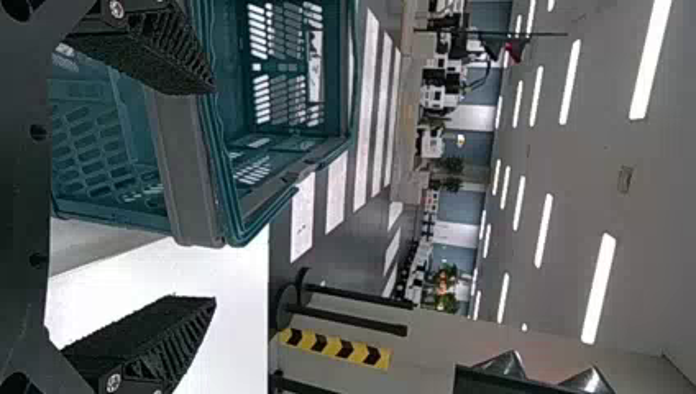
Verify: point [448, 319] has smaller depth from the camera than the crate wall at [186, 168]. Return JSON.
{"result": false}
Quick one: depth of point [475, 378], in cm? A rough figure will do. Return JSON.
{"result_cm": 155}
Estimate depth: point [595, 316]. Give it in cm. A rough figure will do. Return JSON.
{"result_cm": 365}
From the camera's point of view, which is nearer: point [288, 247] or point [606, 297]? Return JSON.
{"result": "point [288, 247]"}
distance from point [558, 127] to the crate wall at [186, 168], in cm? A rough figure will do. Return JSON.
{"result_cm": 678}
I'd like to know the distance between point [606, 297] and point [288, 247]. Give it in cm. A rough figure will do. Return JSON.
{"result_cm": 321}
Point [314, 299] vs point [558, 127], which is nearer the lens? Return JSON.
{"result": "point [314, 299]"}
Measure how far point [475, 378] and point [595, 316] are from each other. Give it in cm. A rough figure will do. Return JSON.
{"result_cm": 294}
